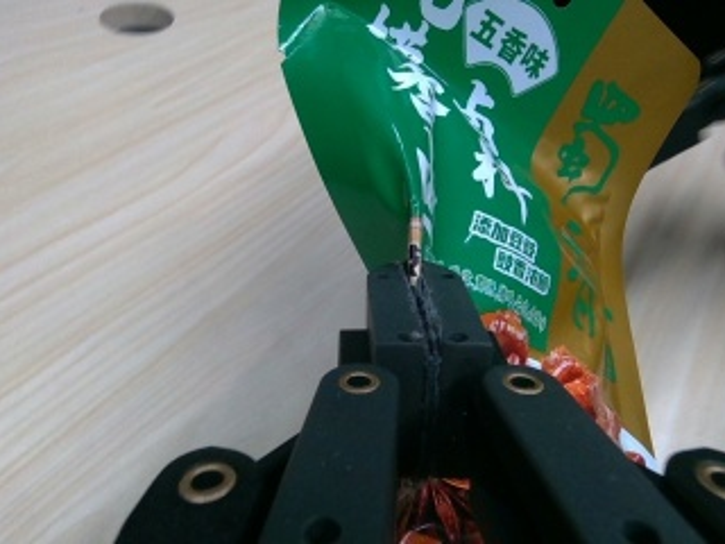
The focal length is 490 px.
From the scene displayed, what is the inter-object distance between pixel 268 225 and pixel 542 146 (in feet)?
0.468

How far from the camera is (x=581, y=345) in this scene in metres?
0.139

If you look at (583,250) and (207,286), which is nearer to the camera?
(583,250)

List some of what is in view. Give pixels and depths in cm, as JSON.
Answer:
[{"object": "bag", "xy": [474, 171], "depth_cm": 12.1}]

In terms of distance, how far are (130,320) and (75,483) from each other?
2.54 inches

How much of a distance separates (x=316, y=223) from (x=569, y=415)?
20.1 cm

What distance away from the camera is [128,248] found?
0.227 m

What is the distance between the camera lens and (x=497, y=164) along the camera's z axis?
5.03 inches

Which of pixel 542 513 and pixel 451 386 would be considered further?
pixel 451 386

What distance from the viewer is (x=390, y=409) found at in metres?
0.064

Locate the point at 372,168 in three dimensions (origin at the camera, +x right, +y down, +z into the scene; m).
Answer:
(0.002, -0.022, 0.107)

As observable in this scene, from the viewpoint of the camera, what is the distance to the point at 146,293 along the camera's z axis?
0.213 meters

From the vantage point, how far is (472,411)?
79mm

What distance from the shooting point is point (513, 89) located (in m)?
0.137

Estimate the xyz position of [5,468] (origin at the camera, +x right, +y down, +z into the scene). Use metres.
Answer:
(-0.120, 0.066, 0.165)

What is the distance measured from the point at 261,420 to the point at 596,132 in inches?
6.05

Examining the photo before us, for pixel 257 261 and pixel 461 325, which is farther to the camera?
pixel 257 261

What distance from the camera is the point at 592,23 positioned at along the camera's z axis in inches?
5.28
